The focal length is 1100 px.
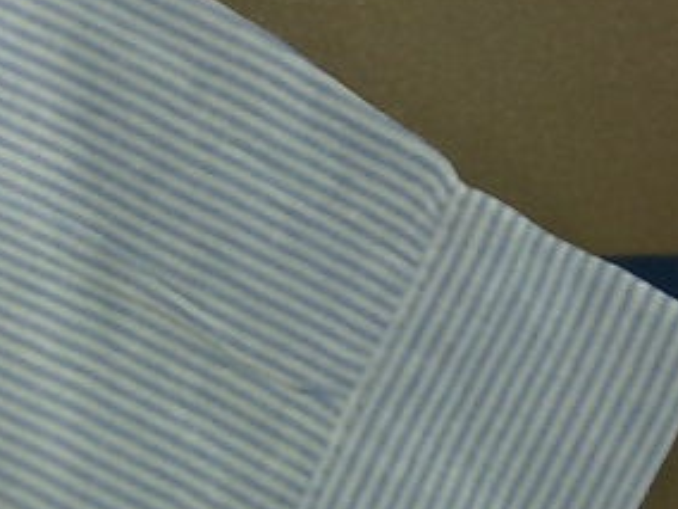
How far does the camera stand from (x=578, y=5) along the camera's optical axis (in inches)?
6.38

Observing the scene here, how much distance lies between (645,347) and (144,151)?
7.7cm

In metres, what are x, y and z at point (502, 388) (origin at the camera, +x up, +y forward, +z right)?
(-0.019, 0.158, 0.023)

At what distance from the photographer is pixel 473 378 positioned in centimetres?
15.8

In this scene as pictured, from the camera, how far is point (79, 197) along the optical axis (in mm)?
162

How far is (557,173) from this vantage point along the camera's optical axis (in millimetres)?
161

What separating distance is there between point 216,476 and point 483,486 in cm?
3.8

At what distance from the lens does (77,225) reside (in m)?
0.162

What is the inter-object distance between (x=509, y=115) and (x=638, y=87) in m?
0.019

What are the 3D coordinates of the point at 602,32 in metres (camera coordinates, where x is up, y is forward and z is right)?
(0.032, 0.162, 0.038)

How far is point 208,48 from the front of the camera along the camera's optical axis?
0.162m

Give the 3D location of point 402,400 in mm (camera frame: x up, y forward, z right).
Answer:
(-21, 157, 9)

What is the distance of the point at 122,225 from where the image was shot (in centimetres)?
16.1

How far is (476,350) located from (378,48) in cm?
4.6

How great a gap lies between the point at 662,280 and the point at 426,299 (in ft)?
0.113

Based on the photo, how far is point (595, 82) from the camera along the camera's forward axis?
0.161 meters

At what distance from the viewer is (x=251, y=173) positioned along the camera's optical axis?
0.527 ft
